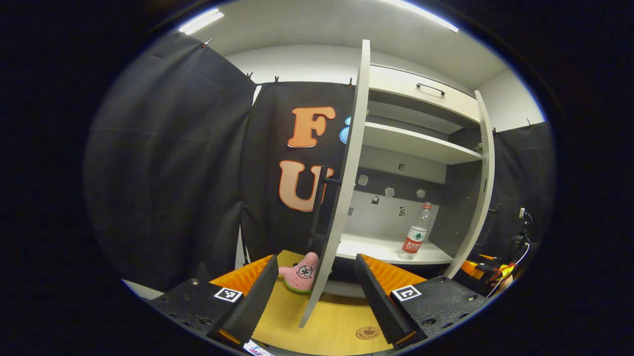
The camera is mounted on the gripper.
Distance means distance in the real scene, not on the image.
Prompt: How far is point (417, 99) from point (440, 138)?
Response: 342 millimeters

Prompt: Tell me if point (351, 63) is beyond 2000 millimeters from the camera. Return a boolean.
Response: false

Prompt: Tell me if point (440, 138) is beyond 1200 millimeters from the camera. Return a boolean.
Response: false

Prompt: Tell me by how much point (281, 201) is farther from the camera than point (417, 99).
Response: 548 millimeters

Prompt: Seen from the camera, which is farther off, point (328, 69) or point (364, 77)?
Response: point (328, 69)

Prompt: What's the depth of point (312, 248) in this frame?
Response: 925 millimeters

